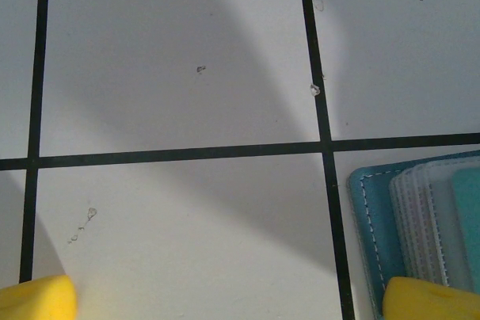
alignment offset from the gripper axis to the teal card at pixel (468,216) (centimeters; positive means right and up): [6.8, 2.3]
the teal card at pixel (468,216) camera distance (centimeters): 8.9
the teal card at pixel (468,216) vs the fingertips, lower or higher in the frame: higher
